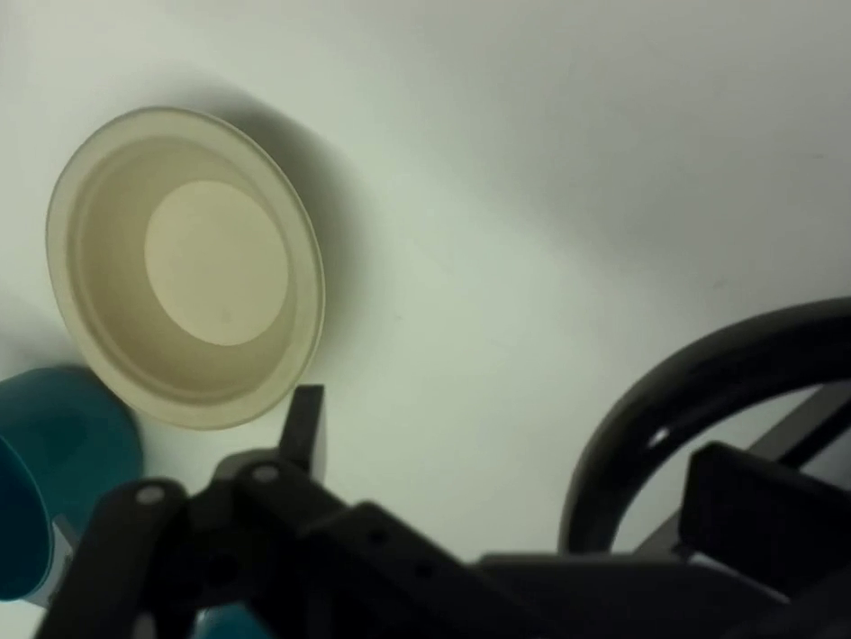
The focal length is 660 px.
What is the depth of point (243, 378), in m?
0.338
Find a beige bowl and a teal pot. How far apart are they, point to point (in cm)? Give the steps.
Beige bowl: pixel (215, 261), depth ≈ 35.4 cm
Teal pot: pixel (52, 451), depth ≈ 34.7 cm
Gap across the image ≈ 13.0 cm
Depth gap = 35.4 - 34.7 = 0.7 cm
Straight-line distance = √(gap across the image² + depth gap²) = √(13.0² + 0.7²) = 13.0 cm
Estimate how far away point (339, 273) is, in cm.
33.2
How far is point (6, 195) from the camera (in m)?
0.395
